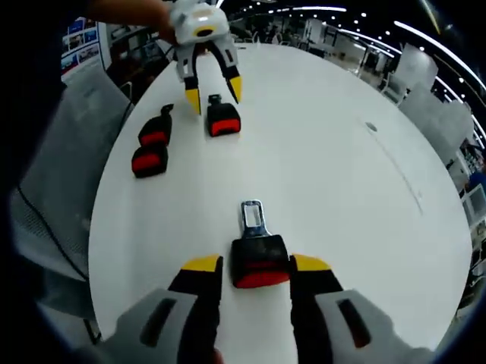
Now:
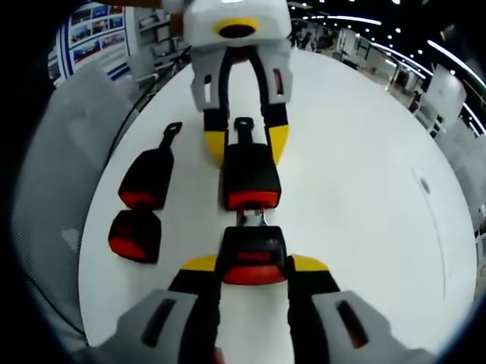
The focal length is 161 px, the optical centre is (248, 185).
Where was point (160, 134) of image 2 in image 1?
[158, 112]
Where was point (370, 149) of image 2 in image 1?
[313, 103]
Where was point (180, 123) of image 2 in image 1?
[172, 104]
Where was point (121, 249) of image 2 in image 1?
[141, 163]
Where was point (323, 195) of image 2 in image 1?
[271, 125]
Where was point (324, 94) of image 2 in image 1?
[278, 75]
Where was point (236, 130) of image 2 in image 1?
[210, 102]
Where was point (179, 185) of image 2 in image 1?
[177, 132]
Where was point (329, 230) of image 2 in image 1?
[277, 141]
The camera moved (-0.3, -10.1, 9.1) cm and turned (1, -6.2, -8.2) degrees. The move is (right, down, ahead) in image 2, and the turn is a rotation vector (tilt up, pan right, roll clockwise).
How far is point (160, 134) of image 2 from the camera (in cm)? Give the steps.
In image 1: (158, 112)
Lens distortion: too large to triangulate
Depth ~ 22.3 cm
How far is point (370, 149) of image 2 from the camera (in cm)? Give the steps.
In image 1: (313, 103)
Lens distortion: too large to triangulate
Depth ~ 22.5 cm
